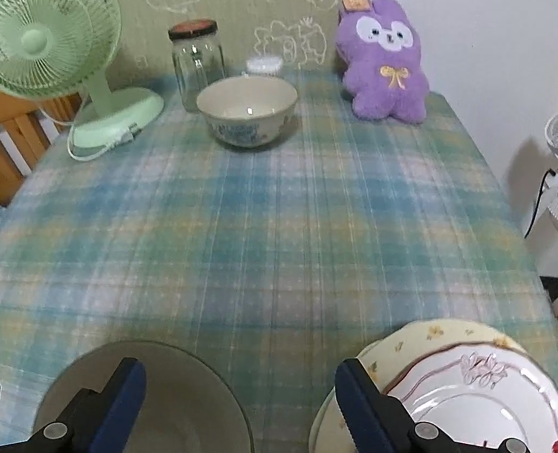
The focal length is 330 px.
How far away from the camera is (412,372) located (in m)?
0.191

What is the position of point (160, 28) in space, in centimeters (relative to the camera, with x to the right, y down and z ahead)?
(-19.6, -36.7, 49.9)

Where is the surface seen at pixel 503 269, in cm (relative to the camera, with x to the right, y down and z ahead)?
(24.3, 3.5, 29.8)

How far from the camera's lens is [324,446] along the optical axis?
0.543ft

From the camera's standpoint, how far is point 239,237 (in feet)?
1.065

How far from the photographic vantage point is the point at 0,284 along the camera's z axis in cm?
28.9

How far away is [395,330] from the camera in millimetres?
258

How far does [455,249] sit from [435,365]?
16.1 cm

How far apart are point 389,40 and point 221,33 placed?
0.284 m

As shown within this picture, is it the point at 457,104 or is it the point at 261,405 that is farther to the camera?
the point at 457,104

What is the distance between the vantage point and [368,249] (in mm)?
313

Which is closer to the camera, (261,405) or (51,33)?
(261,405)

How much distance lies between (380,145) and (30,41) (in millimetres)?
460

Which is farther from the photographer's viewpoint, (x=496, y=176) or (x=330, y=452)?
(x=496, y=176)

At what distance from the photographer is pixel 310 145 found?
1.390 feet

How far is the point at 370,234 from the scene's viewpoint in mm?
325

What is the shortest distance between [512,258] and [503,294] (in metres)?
0.057

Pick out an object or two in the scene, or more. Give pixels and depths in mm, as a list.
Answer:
- white red-trimmed plate (480,415): 180 mm
- cream floral plate (431,334): 214 mm
